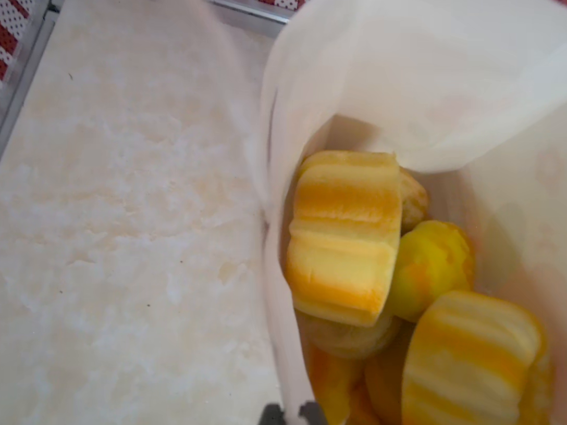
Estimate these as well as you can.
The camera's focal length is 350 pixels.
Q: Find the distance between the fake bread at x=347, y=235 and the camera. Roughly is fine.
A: 15 cm
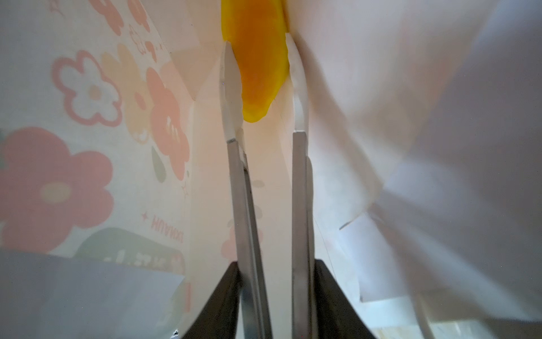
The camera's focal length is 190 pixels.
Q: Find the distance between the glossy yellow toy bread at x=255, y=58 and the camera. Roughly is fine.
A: 14 cm
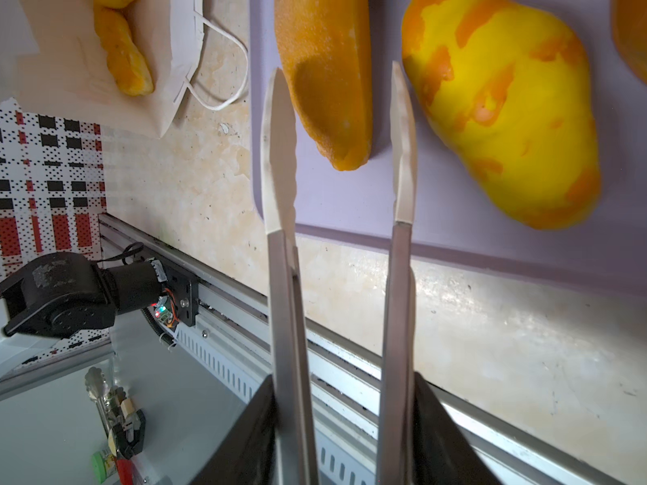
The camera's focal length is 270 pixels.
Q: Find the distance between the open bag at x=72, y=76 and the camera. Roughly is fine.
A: 31 cm
